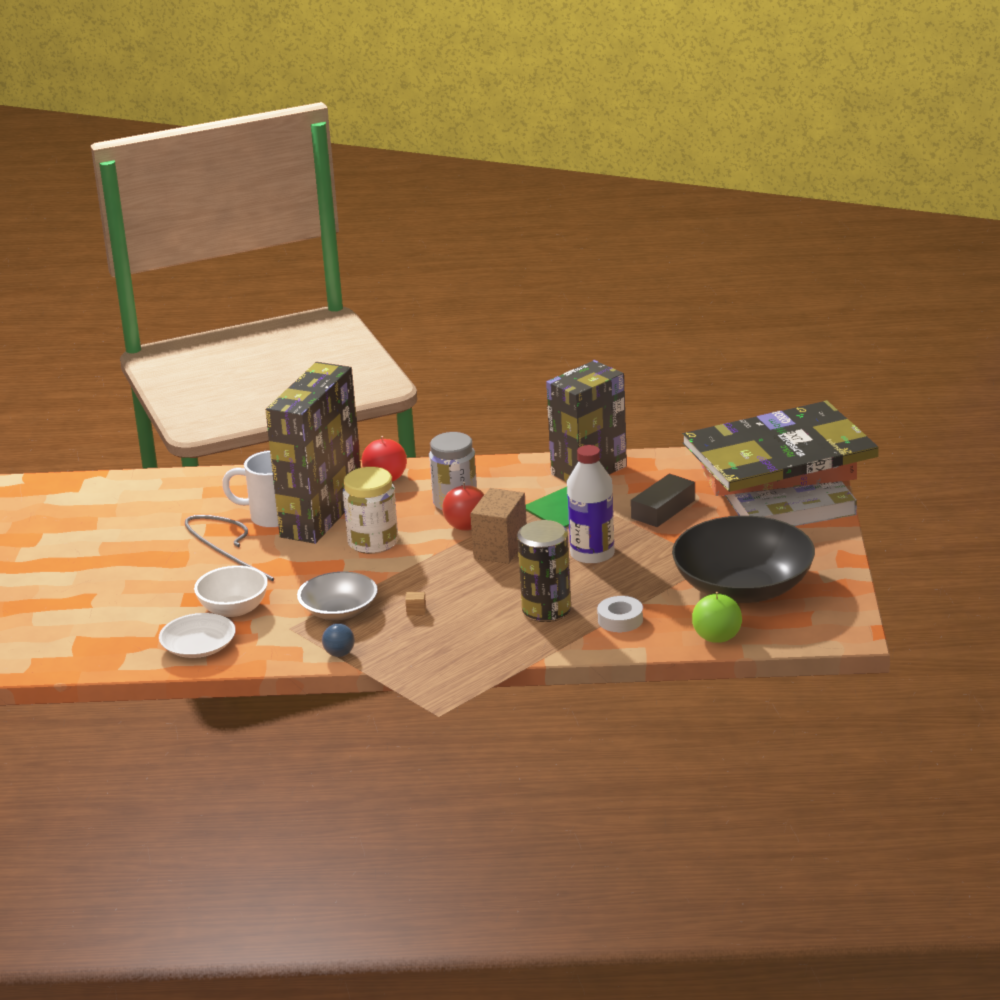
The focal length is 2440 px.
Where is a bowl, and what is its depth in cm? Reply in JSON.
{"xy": [743, 557], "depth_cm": 331.3}
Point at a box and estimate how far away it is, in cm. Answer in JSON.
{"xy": [313, 450], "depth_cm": 337.1}
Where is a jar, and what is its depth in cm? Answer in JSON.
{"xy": [451, 464], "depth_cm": 343.5}
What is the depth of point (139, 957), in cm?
360.9
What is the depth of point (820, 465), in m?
3.405
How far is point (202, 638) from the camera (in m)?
3.216
